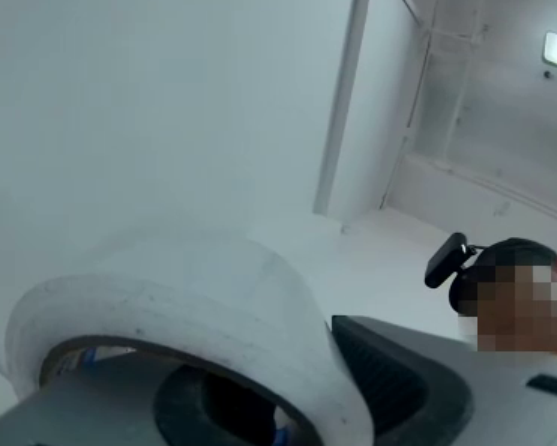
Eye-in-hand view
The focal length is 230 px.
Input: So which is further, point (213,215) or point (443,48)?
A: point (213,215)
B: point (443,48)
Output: B
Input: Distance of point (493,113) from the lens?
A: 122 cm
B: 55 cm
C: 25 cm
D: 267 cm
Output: A
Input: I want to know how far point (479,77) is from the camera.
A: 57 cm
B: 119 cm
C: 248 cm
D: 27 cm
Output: B
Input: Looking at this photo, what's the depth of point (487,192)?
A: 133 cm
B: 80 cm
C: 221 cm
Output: A
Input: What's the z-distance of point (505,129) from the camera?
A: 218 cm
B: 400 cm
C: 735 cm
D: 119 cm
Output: D
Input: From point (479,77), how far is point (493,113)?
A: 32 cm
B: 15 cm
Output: A
